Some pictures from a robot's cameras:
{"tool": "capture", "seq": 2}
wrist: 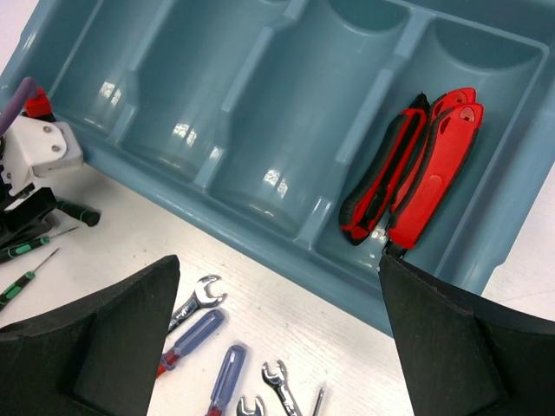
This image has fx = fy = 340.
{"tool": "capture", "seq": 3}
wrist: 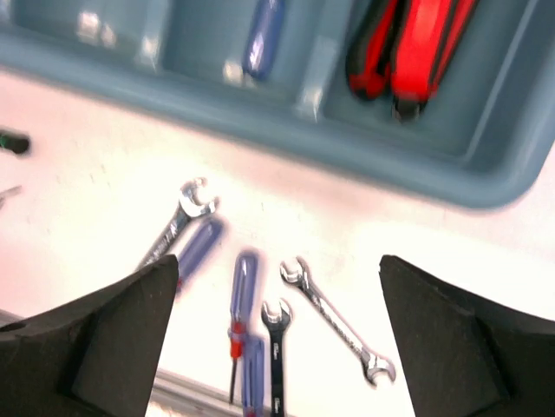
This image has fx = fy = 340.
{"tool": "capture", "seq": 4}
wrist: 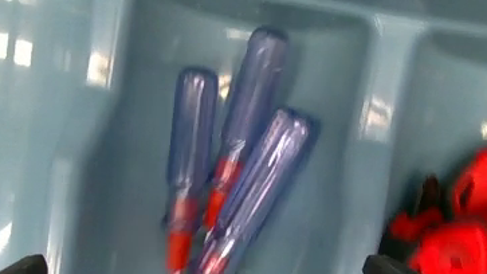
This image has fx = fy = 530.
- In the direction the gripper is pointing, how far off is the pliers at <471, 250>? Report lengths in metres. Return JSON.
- {"value_m": 0.042}
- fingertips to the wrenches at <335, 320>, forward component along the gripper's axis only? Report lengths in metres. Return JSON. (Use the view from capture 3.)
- {"value_m": 0.051}
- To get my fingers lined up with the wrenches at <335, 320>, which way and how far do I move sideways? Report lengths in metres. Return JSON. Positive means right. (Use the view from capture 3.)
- {"right_m": 0.051}
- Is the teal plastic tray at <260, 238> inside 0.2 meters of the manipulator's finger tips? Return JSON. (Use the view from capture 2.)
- {"value": true}
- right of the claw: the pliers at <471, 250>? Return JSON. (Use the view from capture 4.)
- {"value": true}
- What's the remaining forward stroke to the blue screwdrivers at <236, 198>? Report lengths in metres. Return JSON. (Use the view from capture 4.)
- {"value_m": 0.093}
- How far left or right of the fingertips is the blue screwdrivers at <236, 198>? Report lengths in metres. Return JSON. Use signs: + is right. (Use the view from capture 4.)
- {"right_m": 0.017}
